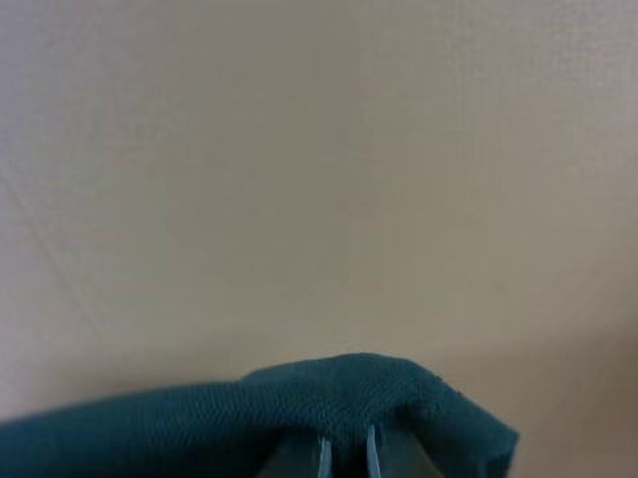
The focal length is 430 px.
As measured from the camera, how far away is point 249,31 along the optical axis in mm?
278

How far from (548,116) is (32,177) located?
15.33 inches

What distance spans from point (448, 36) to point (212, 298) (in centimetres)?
28.9

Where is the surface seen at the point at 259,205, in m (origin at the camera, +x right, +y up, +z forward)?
(-0.046, 0.027, 0.345)

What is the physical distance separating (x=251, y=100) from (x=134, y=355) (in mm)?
294

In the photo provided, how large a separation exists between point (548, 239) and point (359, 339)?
0.627 feet

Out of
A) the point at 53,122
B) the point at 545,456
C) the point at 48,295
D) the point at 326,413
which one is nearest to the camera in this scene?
the point at 326,413

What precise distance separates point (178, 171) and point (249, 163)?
0.180 feet

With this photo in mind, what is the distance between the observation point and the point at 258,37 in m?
0.280

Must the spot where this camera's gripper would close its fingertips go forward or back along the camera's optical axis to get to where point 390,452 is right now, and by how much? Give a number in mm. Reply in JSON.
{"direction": "back", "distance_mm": 34}

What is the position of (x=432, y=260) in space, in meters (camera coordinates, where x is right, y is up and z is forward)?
(0.097, -0.019, 0.359)

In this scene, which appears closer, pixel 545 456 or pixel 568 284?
pixel 568 284

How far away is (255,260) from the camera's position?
37.5 centimetres

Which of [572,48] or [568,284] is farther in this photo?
[568,284]

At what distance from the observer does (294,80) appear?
0.957 feet

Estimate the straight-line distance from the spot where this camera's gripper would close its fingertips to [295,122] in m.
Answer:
0.243

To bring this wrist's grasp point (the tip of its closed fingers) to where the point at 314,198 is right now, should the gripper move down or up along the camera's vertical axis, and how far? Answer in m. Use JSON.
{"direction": "up", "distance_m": 0.066}

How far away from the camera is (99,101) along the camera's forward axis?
0.313m

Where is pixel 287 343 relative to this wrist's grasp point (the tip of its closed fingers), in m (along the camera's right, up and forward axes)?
(-0.037, -0.067, 0.328)

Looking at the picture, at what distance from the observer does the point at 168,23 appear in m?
0.280

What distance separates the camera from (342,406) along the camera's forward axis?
7.6 cm

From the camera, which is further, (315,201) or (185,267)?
(185,267)

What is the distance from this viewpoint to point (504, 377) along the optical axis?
426 mm

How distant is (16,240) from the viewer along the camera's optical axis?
38.7 centimetres

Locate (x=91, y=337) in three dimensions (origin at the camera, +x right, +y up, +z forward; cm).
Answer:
(-22.3, -9.7, 44.2)

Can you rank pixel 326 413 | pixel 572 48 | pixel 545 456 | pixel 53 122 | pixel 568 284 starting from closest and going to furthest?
pixel 326 413 → pixel 572 48 → pixel 53 122 → pixel 568 284 → pixel 545 456

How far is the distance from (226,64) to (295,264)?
16.6 cm
